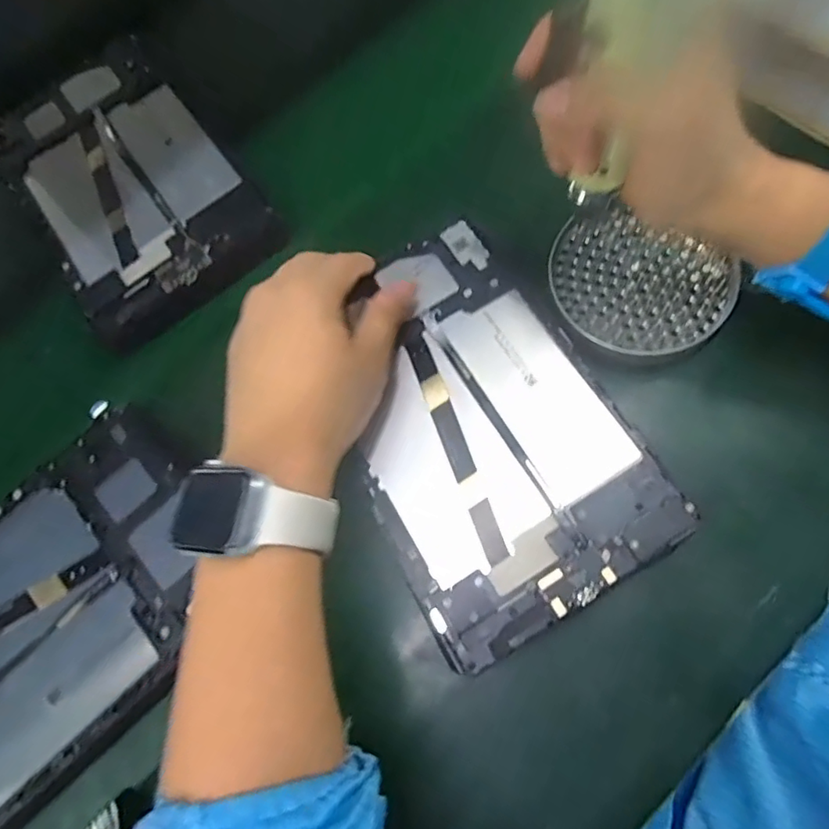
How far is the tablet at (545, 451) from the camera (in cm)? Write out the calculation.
Edges: (377, 274), (591, 602)
Actual size ≈ 23.2 cm
Apparent size = √((591 − 377)² + (602 − 274)²) = 392 px
Focal length ≈ 570 px
Depth = focal length × actual size ÷ apparent size = 570 × 23.2 ÷ 392 = 33.7 cm
